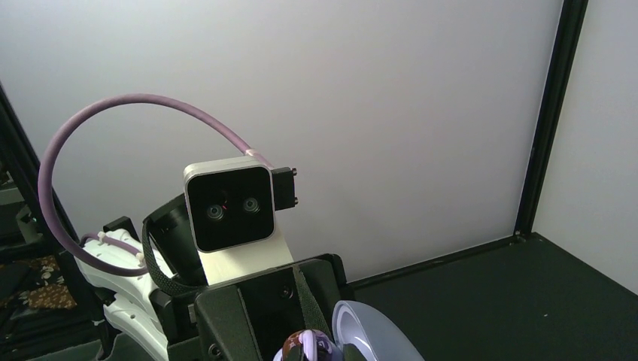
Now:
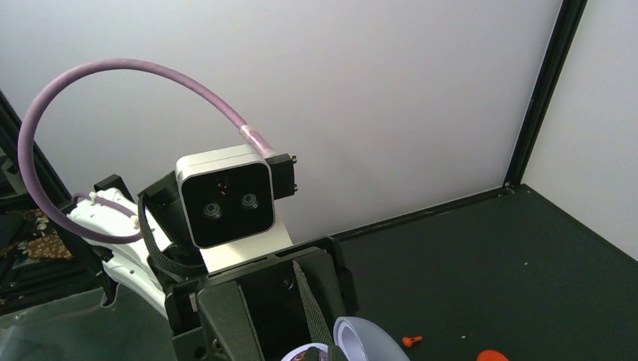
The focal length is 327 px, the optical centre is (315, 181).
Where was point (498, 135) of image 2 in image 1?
[503, 183]
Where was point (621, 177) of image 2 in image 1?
[633, 222]
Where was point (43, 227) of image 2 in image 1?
[47, 276]
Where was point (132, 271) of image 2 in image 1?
[132, 316]
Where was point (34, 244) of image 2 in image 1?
[35, 293]
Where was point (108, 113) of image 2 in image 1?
[123, 160]
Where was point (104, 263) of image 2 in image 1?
[106, 307]
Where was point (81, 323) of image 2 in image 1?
out of view
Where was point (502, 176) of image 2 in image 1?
[511, 224]
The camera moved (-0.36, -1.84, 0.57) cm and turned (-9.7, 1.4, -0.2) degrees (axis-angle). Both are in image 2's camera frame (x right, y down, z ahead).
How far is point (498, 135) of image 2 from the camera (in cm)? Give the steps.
Match in image 1: (503, 183)
Lens distortion: small
Without the rotation = (503, 183) rotated by (9.7, -1.4, 0.2) degrees = (495, 128)
Disparity in y = 128 - 135 = -7 px, too small to triangulate
Estimated depth ≈ 80.9 cm
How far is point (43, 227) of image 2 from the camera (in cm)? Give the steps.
Match in image 1: (47, 276)
Lens distortion: small
Without the rotation = (47, 276) rotated by (9.7, -1.4, 0.2) degrees = (43, 219)
Disparity in y = 219 - 227 = -8 px, too small to triangulate
Estimated depth ≈ 83.2 cm
